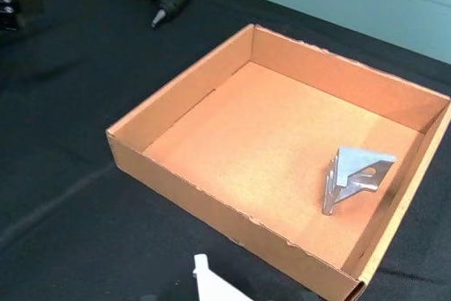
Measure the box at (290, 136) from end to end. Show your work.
Physical span ≈ 20.2 cm
Edge pixels: (185, 70), (406, 209)
Span in the image = √((406 - 185)² + (209 - 70)²) = 261 px
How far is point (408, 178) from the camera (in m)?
0.252
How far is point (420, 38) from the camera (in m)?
0.630
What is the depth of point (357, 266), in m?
0.224
